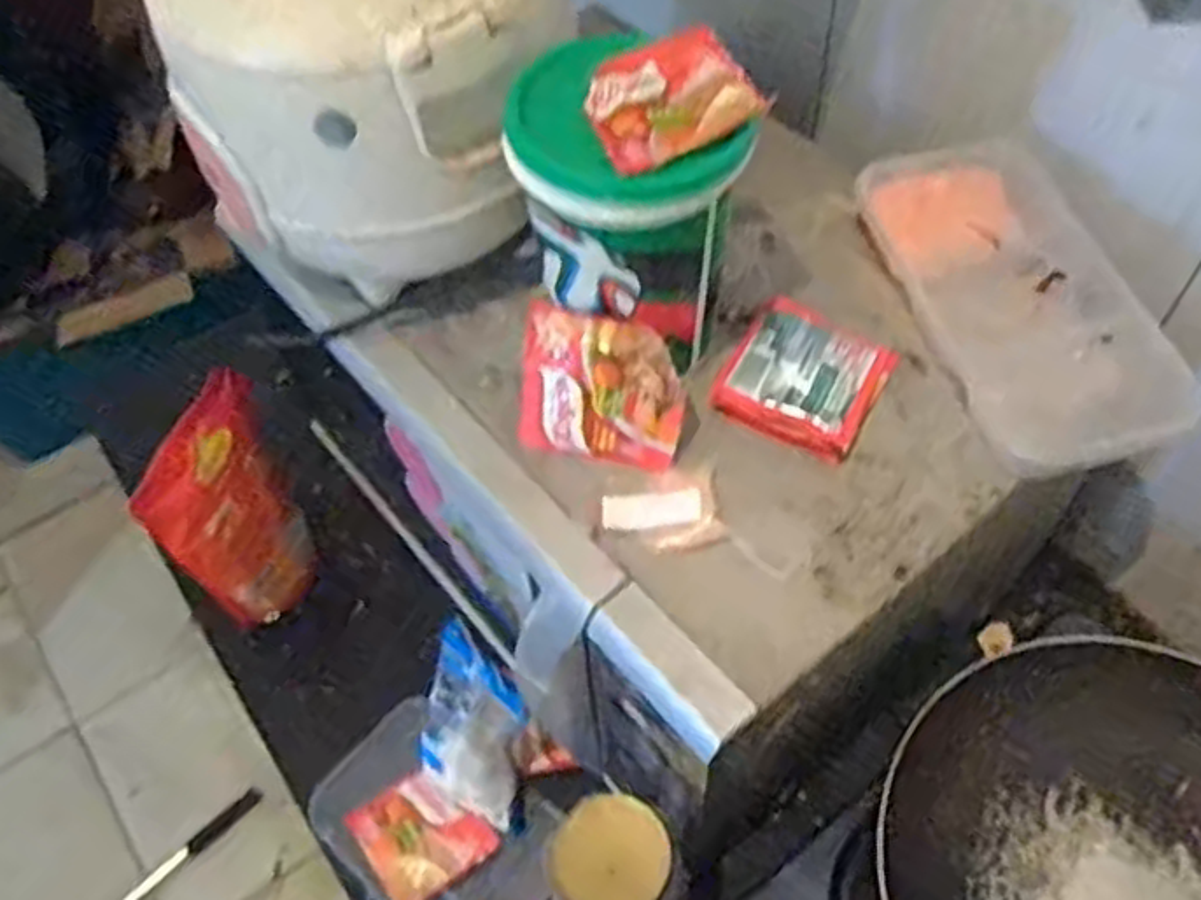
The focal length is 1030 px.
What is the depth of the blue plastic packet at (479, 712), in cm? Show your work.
Endpoints: (456, 617), (510, 833)
Real span ≈ 14.8 cm
Span in pixels = √((510 − 456)² + (833 − 617)²) = 223 px
Depth = focal length × real span / span in pixels = 1030 × 14.8 / 223 = 68.4 cm
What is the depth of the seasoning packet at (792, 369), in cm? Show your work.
Endpoints: (735, 347), (868, 415)
Real span ≈ 8.0 cm
Span in pixels = √((868 − 735)² + (415 − 347)²) = 149 px
Depth = focal length × real span / span in pixels = 1030 × 8.0 / 149 = 55.3 cm
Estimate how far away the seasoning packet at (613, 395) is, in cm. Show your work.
Endpoints: (521, 371), (687, 402)
Real span ≈ 8.6 cm
Span in pixels = √((687 − 521)² + (402 − 371)²) = 169 px
Depth = focal length × real span / span in pixels = 1030 × 8.6 / 169 = 52.4 cm
